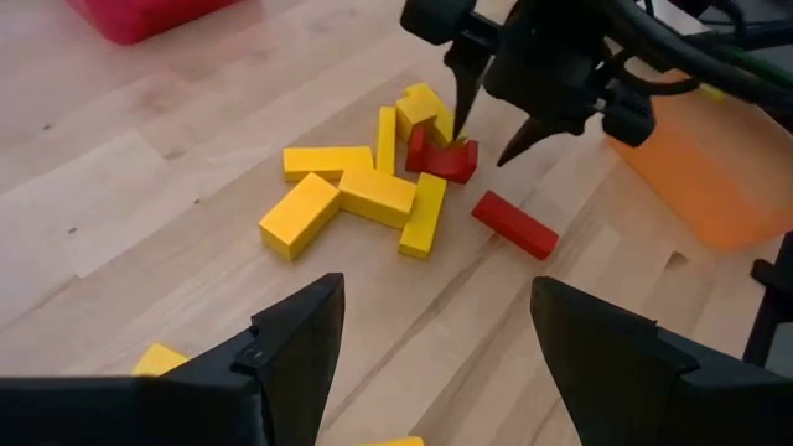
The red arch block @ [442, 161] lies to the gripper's right.
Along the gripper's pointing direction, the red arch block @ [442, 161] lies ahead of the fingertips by 27.3 cm.
